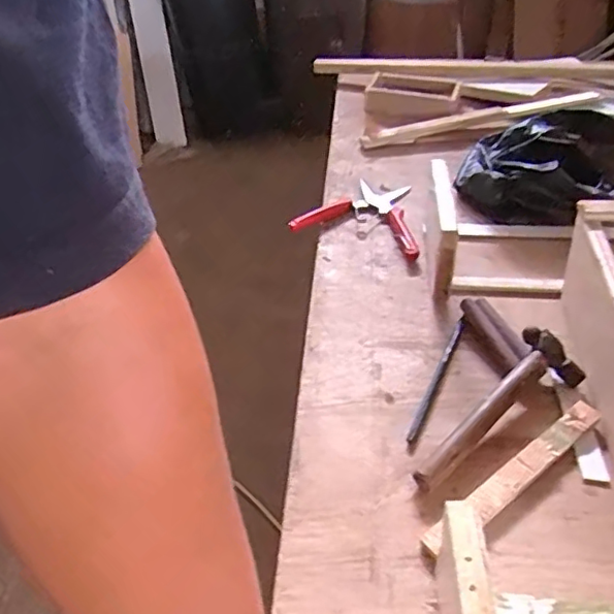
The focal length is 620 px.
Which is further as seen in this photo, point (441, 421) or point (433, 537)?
point (441, 421)

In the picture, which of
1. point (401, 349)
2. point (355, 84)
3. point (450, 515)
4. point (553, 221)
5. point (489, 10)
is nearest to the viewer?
point (450, 515)

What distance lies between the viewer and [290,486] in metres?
0.48

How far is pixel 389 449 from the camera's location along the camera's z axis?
49.9 centimetres

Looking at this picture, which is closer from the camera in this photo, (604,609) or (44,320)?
(44,320)

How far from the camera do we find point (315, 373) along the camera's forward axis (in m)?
0.56

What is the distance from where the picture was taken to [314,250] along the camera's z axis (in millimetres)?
692

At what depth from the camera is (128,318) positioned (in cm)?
21.6

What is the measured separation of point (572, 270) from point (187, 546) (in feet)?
1.55

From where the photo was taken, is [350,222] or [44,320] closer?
[44,320]

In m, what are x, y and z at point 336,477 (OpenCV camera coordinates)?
(0.023, 0.130, 0.481)

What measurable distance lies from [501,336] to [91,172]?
446 millimetres

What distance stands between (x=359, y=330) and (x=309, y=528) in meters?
0.21

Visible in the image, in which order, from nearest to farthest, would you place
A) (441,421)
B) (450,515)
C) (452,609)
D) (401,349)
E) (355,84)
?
(450,515)
(452,609)
(441,421)
(401,349)
(355,84)

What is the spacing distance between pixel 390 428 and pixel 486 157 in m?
0.42

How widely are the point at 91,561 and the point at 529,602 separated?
29.4 cm

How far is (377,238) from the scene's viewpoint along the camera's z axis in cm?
70.0

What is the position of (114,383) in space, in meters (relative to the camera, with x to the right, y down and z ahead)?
(-0.067, 0.026, 0.218)

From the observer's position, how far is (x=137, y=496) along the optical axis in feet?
0.74

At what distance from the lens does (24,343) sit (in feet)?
0.68

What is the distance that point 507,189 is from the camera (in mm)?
712

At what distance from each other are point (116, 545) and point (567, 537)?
33.6 centimetres

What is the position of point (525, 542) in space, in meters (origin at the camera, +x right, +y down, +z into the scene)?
(0.151, 0.162, 0.433)
